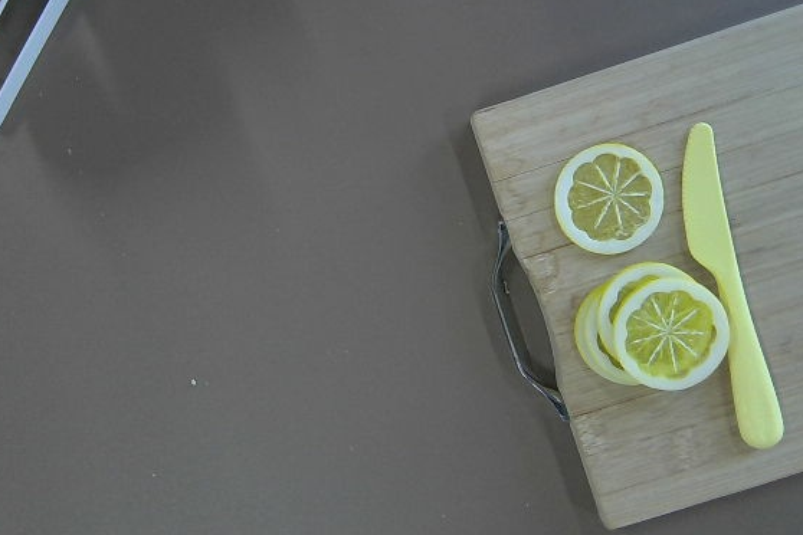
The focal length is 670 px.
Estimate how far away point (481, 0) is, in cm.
38.1
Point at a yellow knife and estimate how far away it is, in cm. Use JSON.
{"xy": [724, 279], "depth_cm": 35.0}
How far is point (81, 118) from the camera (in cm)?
39.0
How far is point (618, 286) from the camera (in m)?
0.346
